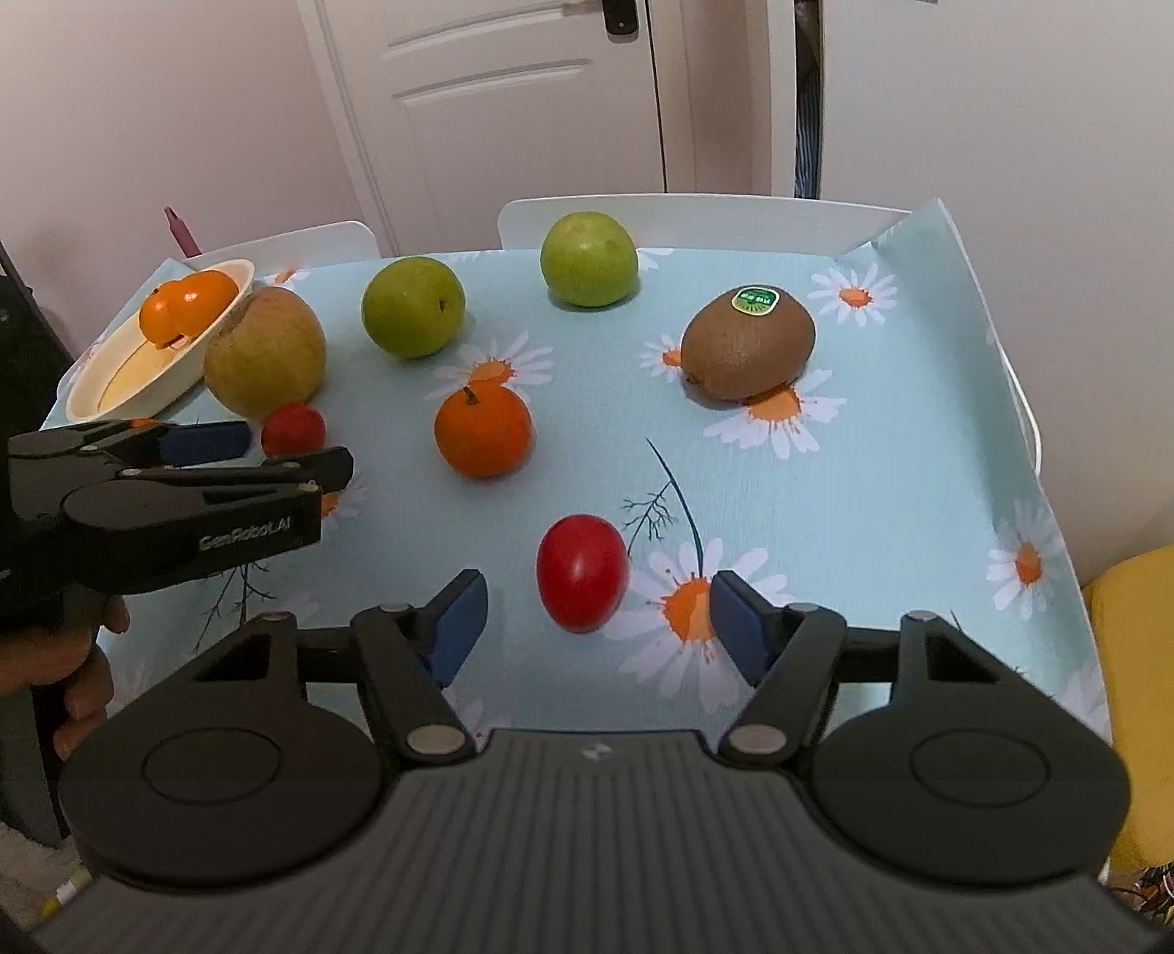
The span of the small red tomato seen at (580, 551) from edge to edge is 28 mm.
In camera coordinates, the round green fruit seen at (413, 306) has a depth of 254 mm.
Between the small red tomato seen at (580, 551) and the kiwi, the nearer to the camera turns out to be the small red tomato.
